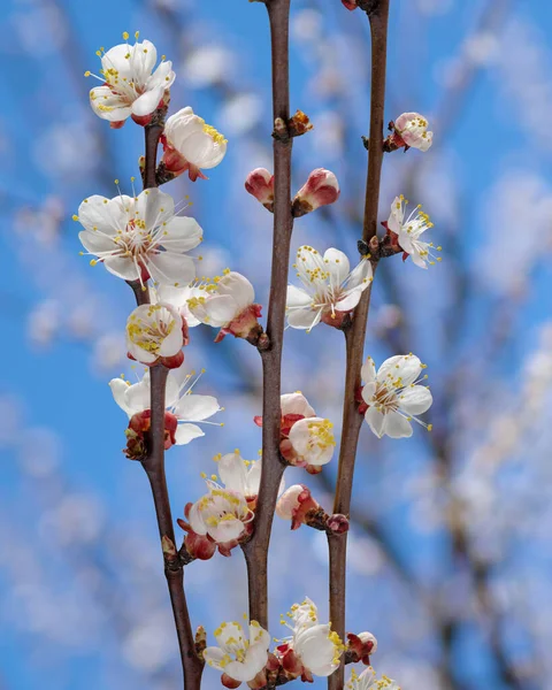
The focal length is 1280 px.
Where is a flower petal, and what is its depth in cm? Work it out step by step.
Pixel: (171, 268)
Opposite edges: (146, 265), (194, 271)
Apparent span = sqrt((194 - 146)^2 + (271 - 265)^2) = 48 px
True span ≈ 1.1 cm
Distance from the camera = focal length * true span / apparent span = 1280 * 1.1 / 48 = 29.3 cm
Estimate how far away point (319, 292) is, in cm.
31.2
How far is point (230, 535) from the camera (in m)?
0.279
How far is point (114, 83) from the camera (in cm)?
29.6
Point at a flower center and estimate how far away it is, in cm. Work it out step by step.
Pixel: (151, 329)
Opposite edges: (135, 344), (168, 312)
Apparent span = sqrt((168 - 135)^2 + (344 - 312)^2) = 46 px
True span ≈ 1.0 cm
Distance from the camera = focal length * true span / apparent span = 1280 * 1.0 / 46 = 27.8 cm
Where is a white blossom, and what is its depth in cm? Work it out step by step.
Pixel: (139, 237)
Opposite edges: (74, 216), (193, 262)
Apparent span = sqrt((193 - 74)^2 + (262 - 216)^2) = 128 px
True span ≈ 2.9 cm
Distance from the camera = focal length * true span / apparent span = 1280 * 2.9 / 128 = 29.0 cm
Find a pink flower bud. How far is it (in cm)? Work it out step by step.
Pixel: (316, 192)
Opposite edges: (293, 214), (334, 175)
Apparent span = sqrt((334 - 293)^2 + (214 - 175)^2) = 57 px
True span ≈ 1.3 cm
Distance from the camera = focal length * true span / apparent span = 1280 * 1.3 / 57 = 29.2 cm
